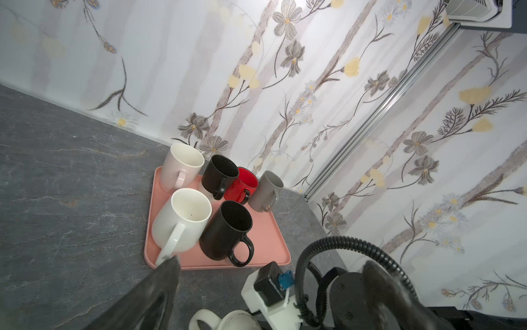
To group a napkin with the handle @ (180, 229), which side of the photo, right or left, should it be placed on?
left
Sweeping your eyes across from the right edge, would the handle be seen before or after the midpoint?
after
